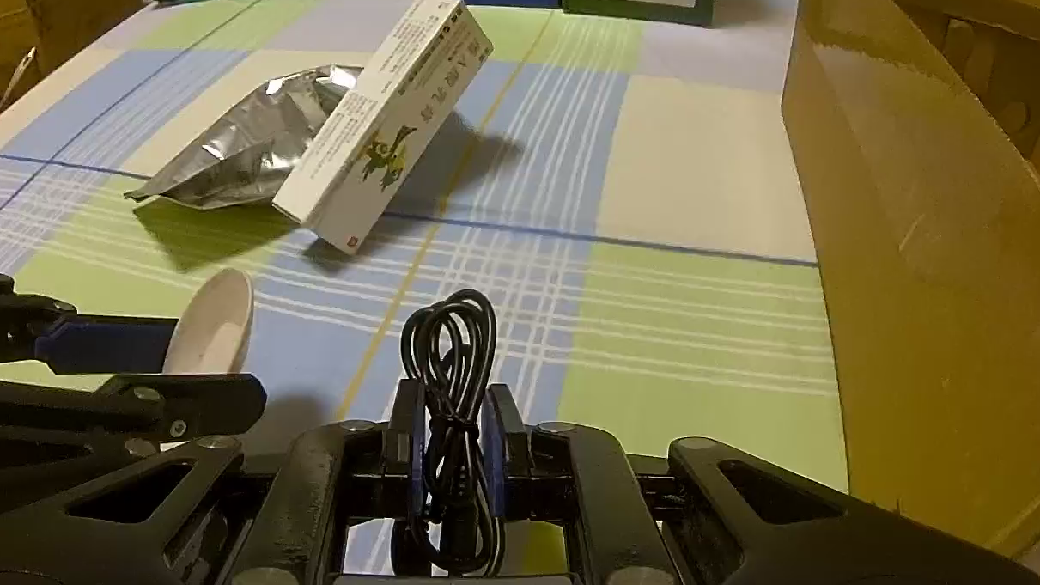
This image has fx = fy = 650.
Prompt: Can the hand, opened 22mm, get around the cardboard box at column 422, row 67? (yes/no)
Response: No.

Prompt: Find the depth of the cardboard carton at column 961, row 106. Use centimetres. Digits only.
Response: 12.9

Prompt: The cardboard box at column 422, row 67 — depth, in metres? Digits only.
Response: 0.282

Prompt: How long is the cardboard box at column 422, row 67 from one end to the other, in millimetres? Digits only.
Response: 124

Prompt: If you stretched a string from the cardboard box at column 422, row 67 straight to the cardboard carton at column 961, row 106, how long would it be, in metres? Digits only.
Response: 0.218

